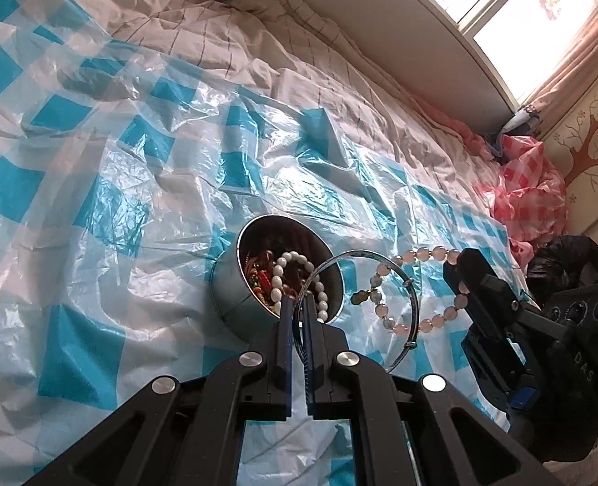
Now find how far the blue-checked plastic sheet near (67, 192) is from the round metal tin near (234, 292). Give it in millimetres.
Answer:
Around 152 millimetres.
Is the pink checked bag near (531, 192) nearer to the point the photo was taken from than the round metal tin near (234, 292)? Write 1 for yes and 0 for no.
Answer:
0
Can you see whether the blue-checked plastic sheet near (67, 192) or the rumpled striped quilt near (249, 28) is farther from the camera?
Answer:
The rumpled striped quilt.
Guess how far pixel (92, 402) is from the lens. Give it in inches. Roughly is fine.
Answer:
Around 4 inches.
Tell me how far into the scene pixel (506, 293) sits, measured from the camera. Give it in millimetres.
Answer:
Around 113 millimetres.
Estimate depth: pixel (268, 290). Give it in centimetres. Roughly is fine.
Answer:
Around 20 centimetres.
